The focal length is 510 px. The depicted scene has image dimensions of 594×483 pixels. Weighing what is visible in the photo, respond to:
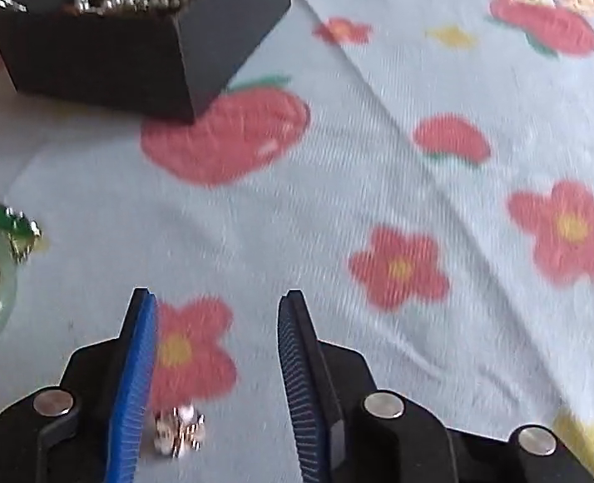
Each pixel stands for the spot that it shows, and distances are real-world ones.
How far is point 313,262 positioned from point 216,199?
0.049 meters

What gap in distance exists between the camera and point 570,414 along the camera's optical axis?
0.138 m

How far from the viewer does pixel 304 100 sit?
0.238 metres

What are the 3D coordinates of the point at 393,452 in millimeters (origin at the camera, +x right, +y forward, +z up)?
(16, 76, -34)

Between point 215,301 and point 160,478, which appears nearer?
point 160,478

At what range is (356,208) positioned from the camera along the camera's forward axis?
7.62 inches

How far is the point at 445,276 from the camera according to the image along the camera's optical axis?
0.568ft

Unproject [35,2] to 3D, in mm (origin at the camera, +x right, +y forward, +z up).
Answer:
(-148, 243, 136)

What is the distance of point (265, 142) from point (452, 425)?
13.9cm

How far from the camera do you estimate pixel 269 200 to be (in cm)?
19.8

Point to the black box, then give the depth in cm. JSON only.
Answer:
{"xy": [138, 36], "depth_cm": 19.5}

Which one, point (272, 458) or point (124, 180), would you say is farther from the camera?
point (124, 180)

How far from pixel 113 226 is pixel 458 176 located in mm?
140

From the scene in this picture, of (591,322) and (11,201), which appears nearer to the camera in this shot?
(591,322)

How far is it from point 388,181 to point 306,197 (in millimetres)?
34

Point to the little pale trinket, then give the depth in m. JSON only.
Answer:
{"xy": [177, 433], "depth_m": 0.135}

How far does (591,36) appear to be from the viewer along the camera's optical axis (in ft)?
0.900

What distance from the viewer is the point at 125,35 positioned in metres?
0.197

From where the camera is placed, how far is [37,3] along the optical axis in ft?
0.801
